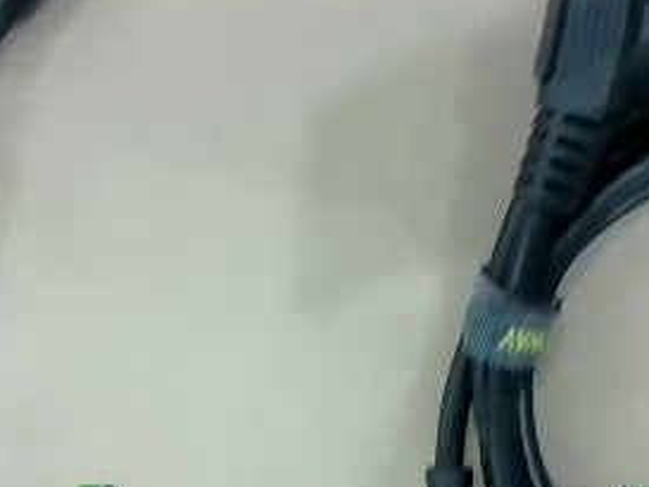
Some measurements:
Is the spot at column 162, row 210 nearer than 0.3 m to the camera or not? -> Yes
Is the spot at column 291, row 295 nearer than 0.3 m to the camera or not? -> Yes
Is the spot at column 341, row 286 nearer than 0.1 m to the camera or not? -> No
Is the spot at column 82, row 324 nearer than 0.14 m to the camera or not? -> No
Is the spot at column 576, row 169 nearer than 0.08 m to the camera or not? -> No
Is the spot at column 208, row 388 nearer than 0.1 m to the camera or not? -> No
